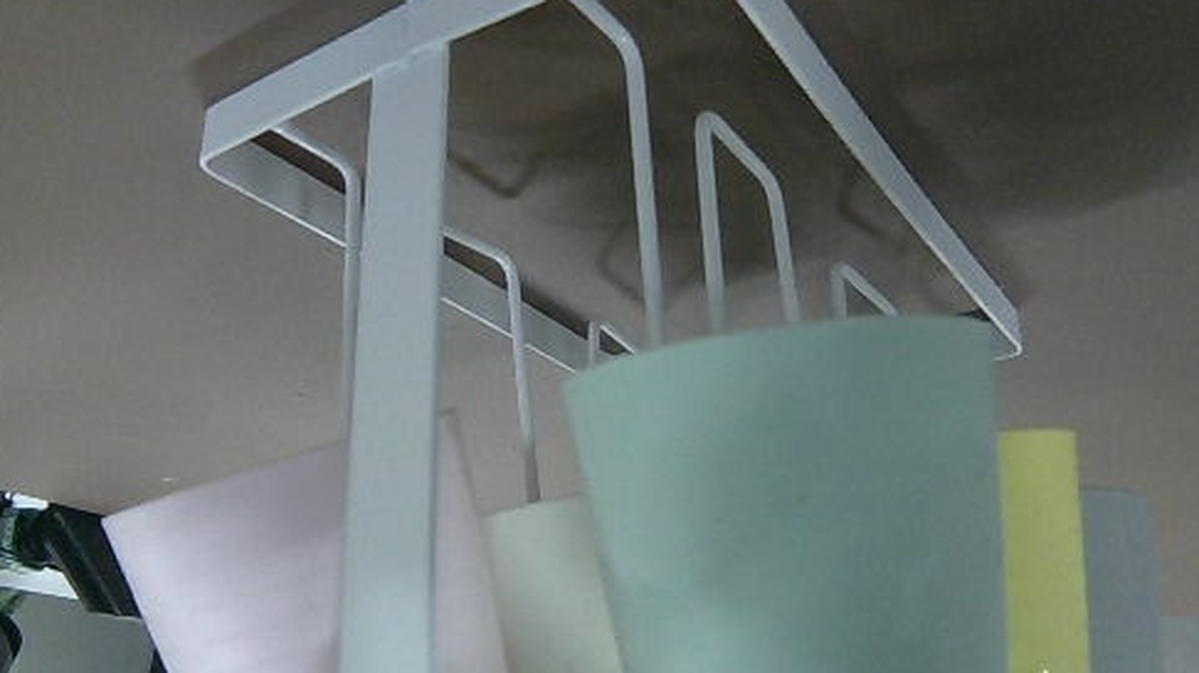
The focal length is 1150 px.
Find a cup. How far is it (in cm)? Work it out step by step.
Pixel: (795, 484)
Edge pixels: (616, 633), (1002, 594)
Span in the image = sqrt((1002 - 616)^2 + (633 - 594)^2) = 388 px
True span: about 6.1 cm
Distance = focal length * true span / span in the image = 1150 * 6.1 / 388 = 18.1 cm
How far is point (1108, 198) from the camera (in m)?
0.308
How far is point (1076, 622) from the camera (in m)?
0.239
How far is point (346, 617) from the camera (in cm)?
19.1
